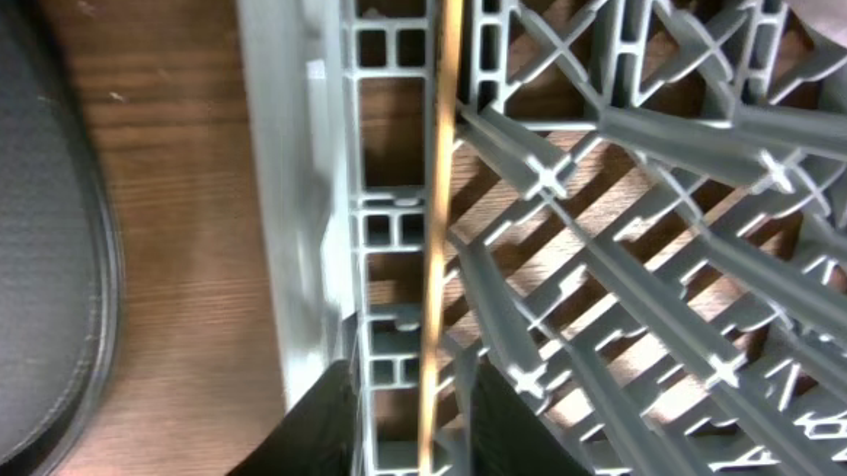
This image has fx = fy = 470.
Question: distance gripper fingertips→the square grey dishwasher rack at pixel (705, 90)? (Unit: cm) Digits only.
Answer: 17

